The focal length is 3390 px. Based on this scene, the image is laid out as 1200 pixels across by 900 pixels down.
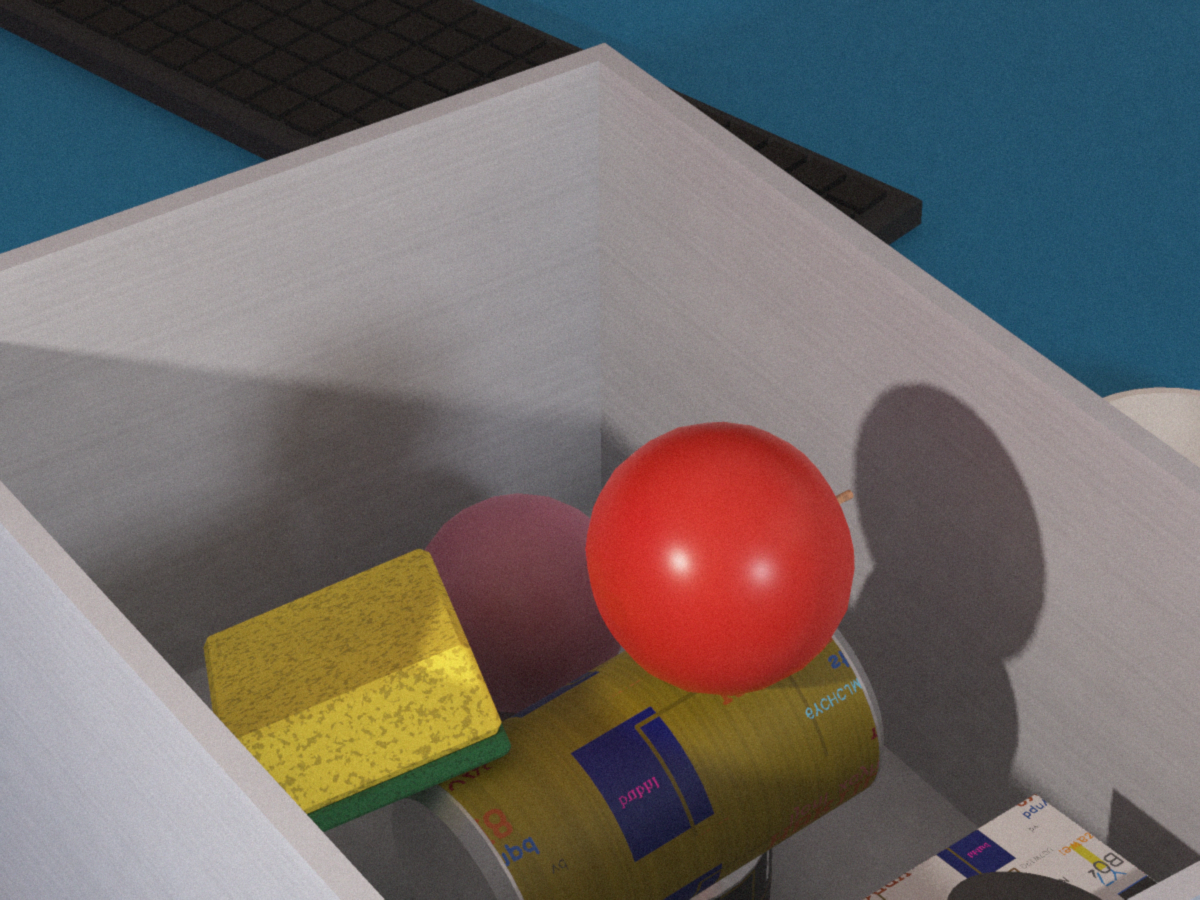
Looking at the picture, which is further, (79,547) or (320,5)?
(320,5)

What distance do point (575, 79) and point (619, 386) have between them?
11.2 cm

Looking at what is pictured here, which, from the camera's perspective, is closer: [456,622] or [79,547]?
[456,622]

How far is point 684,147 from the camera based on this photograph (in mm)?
1004

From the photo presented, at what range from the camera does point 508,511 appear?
1.01 meters

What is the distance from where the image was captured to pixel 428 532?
3.569 ft

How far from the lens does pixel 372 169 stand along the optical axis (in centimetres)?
99.8

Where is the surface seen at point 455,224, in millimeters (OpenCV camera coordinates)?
(-44, -68, 1028)

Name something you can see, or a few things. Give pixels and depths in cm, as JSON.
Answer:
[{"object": "sponge", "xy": [357, 691], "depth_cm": 86.2}, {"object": "can", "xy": [644, 786], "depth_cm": 87.6}]

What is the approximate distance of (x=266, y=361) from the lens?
39.80 inches

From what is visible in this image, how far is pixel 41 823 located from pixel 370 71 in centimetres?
49.2

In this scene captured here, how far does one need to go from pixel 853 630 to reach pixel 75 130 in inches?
17.83

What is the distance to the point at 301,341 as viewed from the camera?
1015 millimetres

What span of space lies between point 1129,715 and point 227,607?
0.29 meters

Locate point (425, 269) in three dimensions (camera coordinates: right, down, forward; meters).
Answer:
(-0.053, -0.055, 1.030)

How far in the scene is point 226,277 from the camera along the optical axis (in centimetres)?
98.6

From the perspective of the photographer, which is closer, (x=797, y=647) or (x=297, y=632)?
(x=797, y=647)

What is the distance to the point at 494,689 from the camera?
1010 mm
